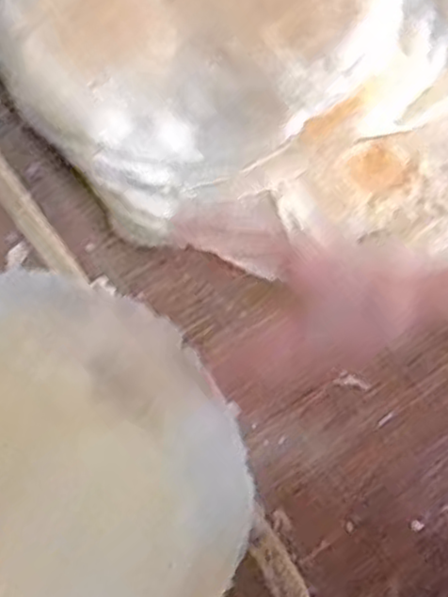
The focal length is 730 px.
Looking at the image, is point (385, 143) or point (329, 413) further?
point (385, 143)

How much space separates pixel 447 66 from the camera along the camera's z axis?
614 mm

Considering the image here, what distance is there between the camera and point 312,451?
49.7cm

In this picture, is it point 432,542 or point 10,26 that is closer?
point 432,542

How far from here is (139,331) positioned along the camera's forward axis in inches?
20.12

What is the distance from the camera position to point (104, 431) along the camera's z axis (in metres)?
0.474

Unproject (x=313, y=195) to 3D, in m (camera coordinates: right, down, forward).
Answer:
(0.071, -0.080, 0.571)

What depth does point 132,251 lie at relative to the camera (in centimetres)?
56.8

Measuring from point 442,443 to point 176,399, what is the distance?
0.187 metres

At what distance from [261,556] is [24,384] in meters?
0.196

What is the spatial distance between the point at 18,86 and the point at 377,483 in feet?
1.431

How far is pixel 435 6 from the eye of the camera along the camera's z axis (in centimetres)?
63.2

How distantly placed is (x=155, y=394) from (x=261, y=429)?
79 millimetres

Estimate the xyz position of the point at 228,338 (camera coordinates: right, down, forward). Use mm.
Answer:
(3, 31, 540)

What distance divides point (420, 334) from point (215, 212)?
269 millimetres

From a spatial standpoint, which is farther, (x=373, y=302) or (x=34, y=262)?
(x=34, y=262)

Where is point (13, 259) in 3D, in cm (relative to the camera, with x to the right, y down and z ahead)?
(-15.5, -2.9, 54.5)

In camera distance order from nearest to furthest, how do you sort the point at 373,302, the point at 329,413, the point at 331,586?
the point at 373,302 → the point at 331,586 → the point at 329,413

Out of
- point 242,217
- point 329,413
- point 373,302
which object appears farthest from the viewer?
point 242,217

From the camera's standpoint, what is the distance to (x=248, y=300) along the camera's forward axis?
554mm

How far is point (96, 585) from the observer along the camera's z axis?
40.1cm

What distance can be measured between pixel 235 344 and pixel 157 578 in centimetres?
18.9

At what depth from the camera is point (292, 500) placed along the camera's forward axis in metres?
0.483
